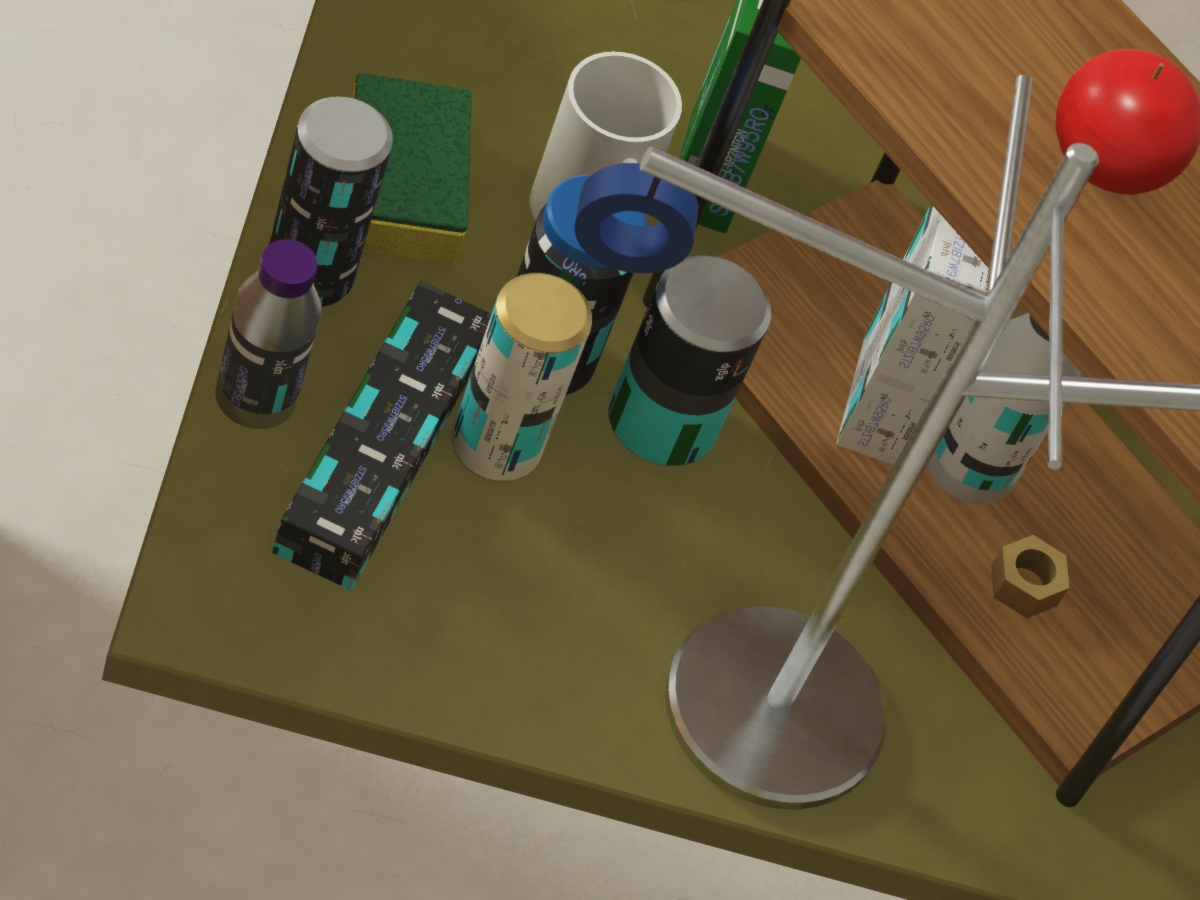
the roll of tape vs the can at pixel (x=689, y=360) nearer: the roll of tape
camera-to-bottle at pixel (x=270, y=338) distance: 1.7 m
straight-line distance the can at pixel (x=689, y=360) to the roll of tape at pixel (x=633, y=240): 0.3 m
